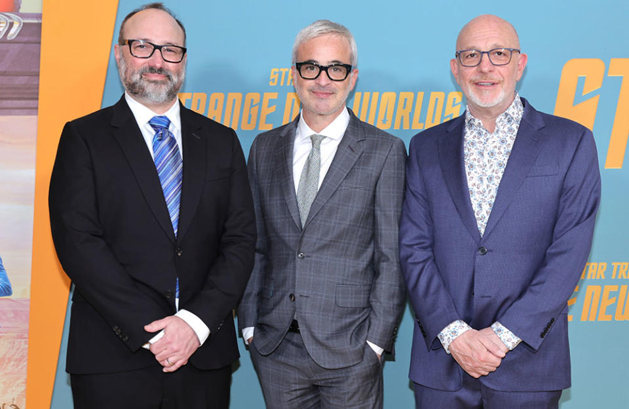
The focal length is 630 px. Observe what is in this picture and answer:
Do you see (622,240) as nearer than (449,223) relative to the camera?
No

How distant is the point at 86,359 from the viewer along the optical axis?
2236 mm

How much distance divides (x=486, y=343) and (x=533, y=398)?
0.29m

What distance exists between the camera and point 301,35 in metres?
2.59

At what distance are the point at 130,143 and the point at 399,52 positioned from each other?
1658 mm

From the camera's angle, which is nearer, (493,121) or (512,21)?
(493,121)

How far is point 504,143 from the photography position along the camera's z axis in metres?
2.39

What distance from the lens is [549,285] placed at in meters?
2.21

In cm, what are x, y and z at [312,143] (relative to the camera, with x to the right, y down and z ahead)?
(-1, -25, 258)

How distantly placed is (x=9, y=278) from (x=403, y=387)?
2.23 m

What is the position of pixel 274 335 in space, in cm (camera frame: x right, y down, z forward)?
(-16, 52, 249)

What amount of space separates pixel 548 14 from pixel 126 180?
7.82 feet

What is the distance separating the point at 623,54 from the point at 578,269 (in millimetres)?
1666

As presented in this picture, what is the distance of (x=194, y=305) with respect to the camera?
2270 mm

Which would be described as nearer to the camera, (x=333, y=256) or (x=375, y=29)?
(x=333, y=256)

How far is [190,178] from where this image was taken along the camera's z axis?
2.35 meters

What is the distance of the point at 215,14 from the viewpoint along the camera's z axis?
3.35 m

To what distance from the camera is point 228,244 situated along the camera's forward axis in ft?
7.95

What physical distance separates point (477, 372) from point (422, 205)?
66cm

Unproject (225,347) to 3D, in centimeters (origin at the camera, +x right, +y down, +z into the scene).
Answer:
(-35, 55, 243)

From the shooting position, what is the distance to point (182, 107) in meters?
2.56
